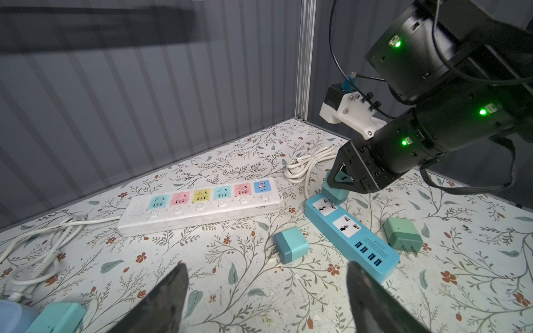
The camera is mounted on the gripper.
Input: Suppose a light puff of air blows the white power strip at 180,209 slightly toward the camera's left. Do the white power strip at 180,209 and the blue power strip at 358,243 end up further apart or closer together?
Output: Further apart
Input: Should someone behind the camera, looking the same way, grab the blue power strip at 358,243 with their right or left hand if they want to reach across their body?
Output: Left
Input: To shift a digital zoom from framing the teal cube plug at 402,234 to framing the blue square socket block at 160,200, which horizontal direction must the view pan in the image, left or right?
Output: Left
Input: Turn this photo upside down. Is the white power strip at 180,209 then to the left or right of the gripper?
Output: Right
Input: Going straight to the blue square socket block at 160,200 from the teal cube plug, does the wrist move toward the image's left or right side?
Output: Left
